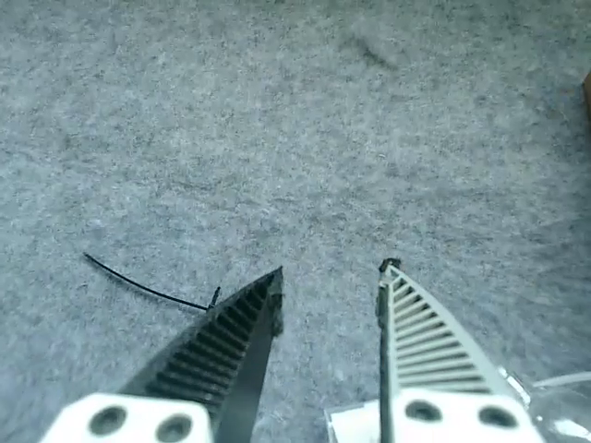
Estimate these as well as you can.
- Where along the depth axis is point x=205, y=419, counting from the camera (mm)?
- 75 millimetres.
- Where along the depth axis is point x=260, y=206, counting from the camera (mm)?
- 214 millimetres.
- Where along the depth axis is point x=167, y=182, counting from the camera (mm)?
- 224 millimetres.
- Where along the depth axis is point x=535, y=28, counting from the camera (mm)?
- 239 millimetres.
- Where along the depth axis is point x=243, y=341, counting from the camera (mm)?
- 104 millimetres.
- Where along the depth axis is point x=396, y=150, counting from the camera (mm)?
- 218 millimetres.
